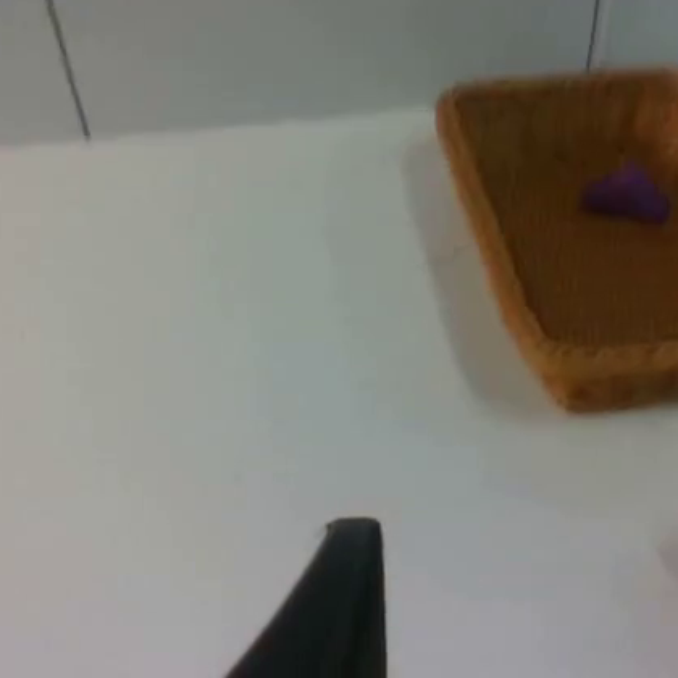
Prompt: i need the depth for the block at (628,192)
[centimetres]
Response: 68.9 cm

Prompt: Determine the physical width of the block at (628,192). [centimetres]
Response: 3.8 cm

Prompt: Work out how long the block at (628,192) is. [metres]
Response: 0.054 m

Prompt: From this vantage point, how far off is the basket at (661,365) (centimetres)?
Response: 51.8 cm

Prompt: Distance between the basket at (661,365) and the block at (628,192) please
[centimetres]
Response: 20.4 cm

